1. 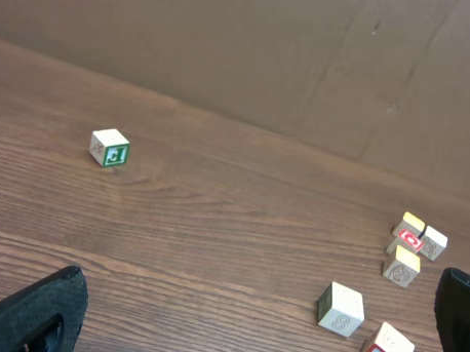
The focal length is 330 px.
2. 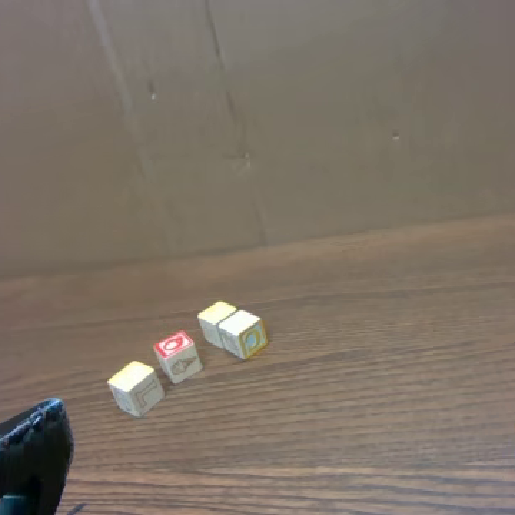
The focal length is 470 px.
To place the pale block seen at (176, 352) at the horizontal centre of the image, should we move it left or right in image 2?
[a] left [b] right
b
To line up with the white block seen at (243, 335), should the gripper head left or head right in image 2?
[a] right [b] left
b
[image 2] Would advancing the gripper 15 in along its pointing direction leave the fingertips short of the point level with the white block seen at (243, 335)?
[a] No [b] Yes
a
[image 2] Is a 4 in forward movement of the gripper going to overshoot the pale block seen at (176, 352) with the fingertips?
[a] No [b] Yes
a
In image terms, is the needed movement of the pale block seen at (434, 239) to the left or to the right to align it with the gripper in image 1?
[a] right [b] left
b
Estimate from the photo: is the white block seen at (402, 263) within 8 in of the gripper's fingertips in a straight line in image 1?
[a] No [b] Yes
a
